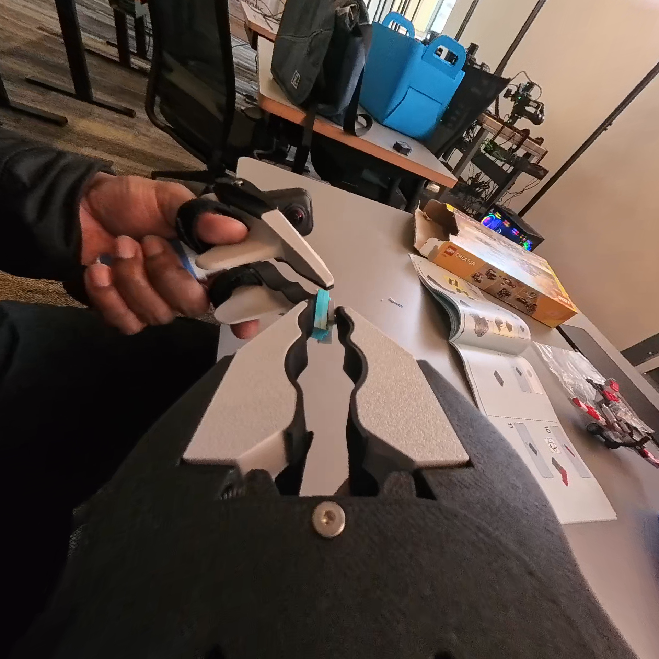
Which is further into the scene, the point at (351,262) or the point at (312,15)? the point at (312,15)
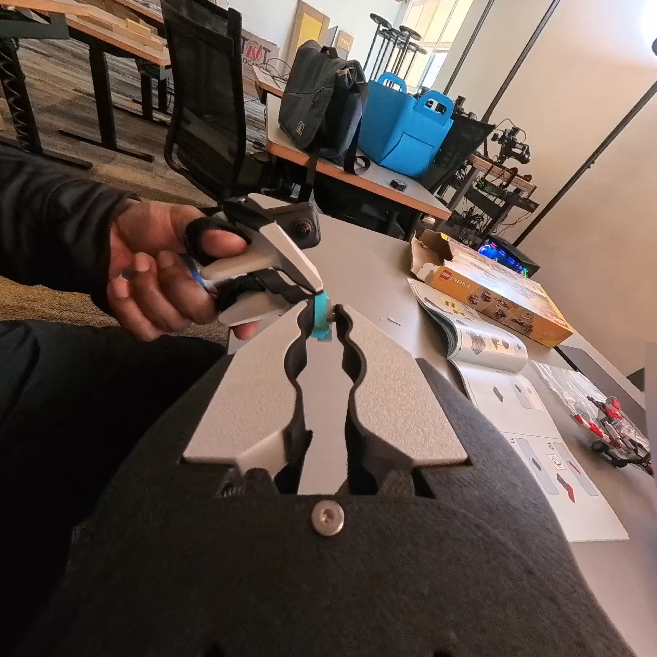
Which is further into the scene, the point at (474,394) or the point at (88,570)? the point at (474,394)
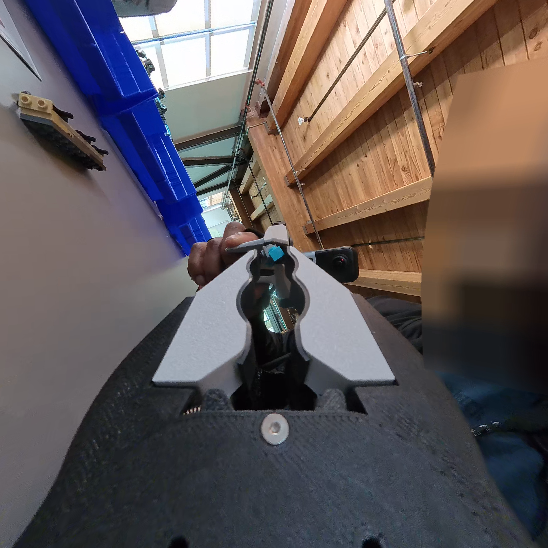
Which is further into the scene, the point at (288,39) or the point at (233,360)? the point at (288,39)
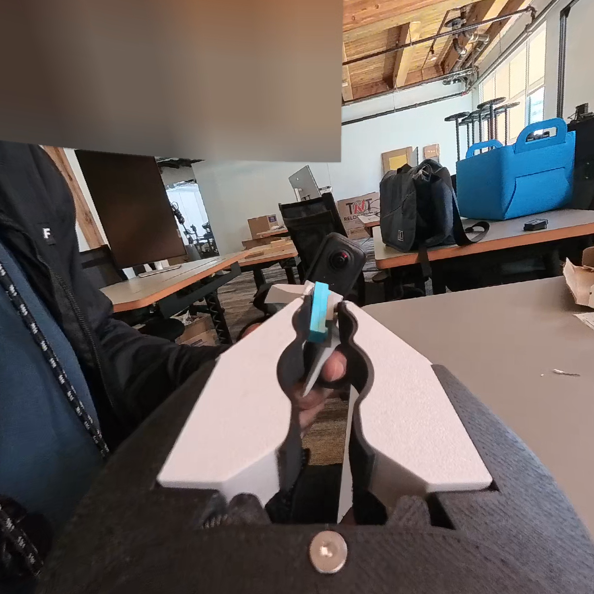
Which is further into the scene, the point at (419,11) or the point at (464,460)? the point at (419,11)
